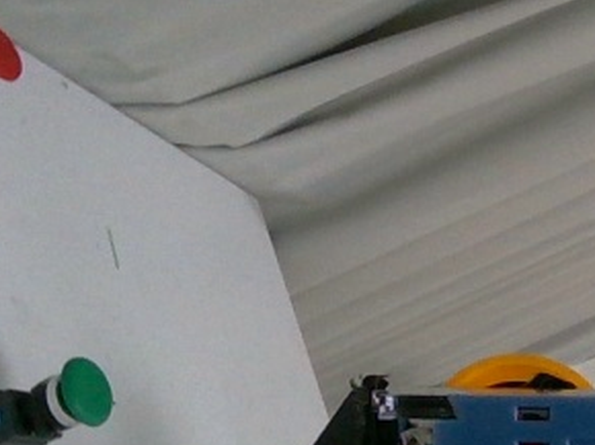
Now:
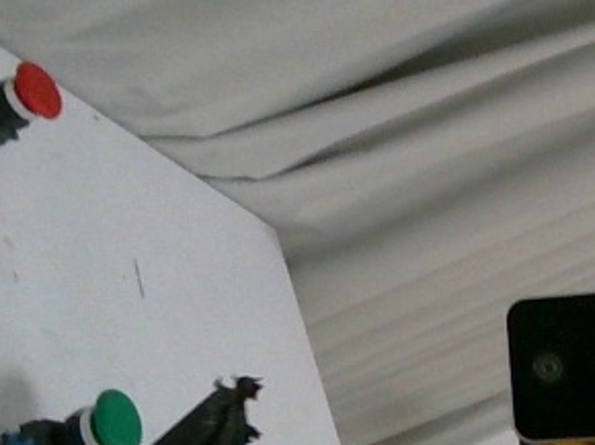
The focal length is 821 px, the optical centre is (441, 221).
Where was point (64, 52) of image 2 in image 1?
[24, 13]
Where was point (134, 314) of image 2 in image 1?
[108, 284]
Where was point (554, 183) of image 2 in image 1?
[540, 147]
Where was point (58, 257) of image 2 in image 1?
[26, 225]
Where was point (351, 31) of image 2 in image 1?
out of view
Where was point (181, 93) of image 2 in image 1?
[152, 57]
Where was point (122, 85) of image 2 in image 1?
[90, 48]
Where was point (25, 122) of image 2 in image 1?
out of view
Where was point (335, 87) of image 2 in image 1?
[312, 49]
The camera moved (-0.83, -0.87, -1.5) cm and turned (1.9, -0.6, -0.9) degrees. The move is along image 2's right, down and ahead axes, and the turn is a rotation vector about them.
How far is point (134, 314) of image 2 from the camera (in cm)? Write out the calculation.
Same point in image 1: (108, 284)
Lens distortion: small
With the camera's turn undone = (108, 284) rotated by (-1.9, 0.6, 0.9) degrees = (116, 306)
Disparity in x = 116 - 134 = -18 px
Pixels from centre = 116 - 441 = -325 px
Depth = (focal length * move right - pixels from centre * move ahead) / disparity = (821 * (-0.83) - (-325) * (-1.5)) / (-18) = (-681.43 - 487.5) / (-18) = -1168.93 / (-18) = 64.9 cm
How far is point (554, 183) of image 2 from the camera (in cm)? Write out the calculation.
Same point in image 1: (540, 147)
Lens distortion: small
With the camera's turn undone = (540, 147) rotated by (-1.9, 0.6, 0.9) degrees = (549, 176)
Disparity in y = 176 - 183 = -7 px, too small to triangulate
Depth: about 111.1 cm
